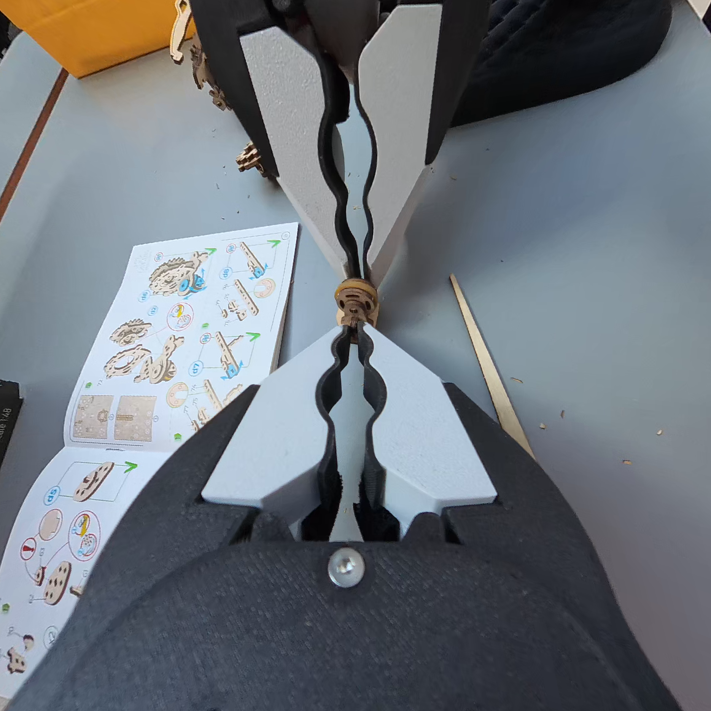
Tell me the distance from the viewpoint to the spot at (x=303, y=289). 19.3 centimeters
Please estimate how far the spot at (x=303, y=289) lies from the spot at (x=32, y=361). 21.7 centimeters
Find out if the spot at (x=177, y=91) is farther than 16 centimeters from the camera yes
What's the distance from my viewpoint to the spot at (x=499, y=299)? 16.0 centimeters
